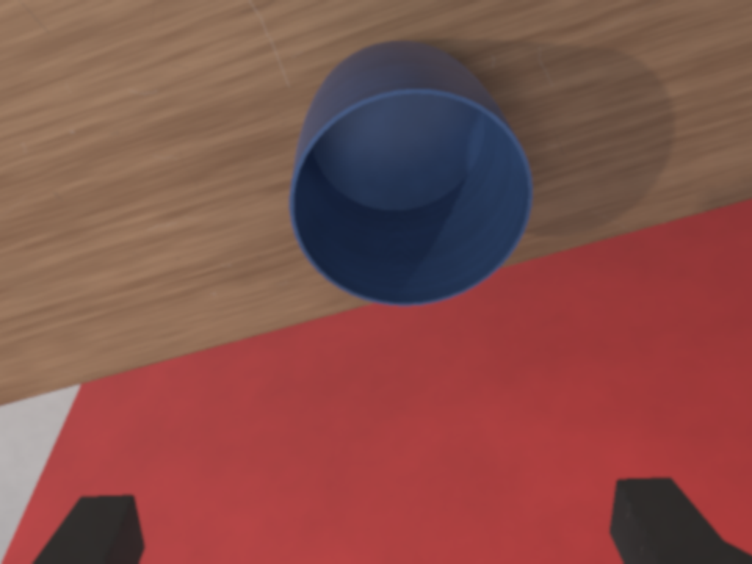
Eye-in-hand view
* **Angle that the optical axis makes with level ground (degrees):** 56
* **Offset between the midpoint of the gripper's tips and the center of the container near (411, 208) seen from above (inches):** 0.6
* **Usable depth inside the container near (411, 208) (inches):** 2.2
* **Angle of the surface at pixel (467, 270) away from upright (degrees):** 0
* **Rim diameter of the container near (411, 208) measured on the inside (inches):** 2.7
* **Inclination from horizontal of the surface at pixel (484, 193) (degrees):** 86
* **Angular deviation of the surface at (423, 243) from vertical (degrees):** 3
